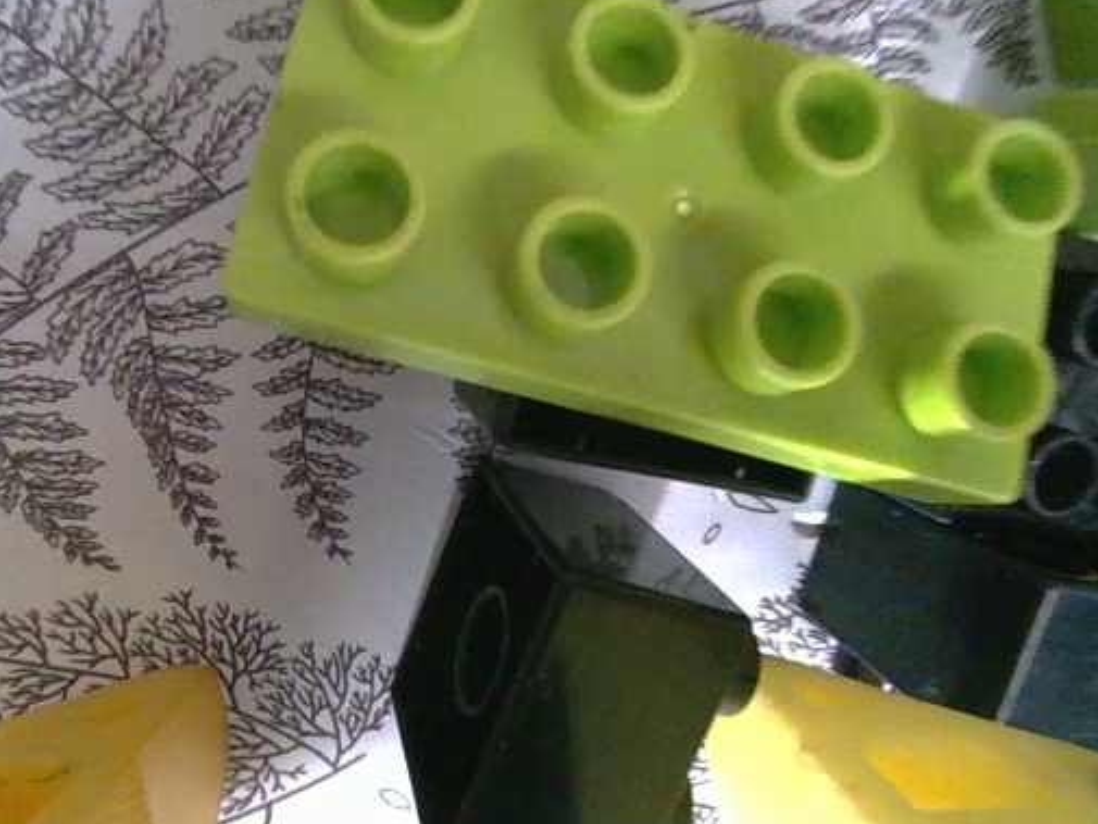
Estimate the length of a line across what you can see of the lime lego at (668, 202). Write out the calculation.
Actual span ≈ 6.2 cm
Edges: (278, 93), (1046, 309)
Span in pixels = √((1046 - 278)² + (309 - 93)²) = 798 px
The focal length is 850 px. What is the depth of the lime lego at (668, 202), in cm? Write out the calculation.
Distance from the camera = focal length × actual span / span in pixels = 850 × 6.2 / 798 = 6.6 cm
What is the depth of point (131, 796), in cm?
6.8
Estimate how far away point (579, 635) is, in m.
0.07
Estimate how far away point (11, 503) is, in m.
0.09
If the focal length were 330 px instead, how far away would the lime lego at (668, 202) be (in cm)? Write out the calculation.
Distance from the camera = focal length × actual span / span in pixels = 330 × 6.2 / 798 = 2.6 cm
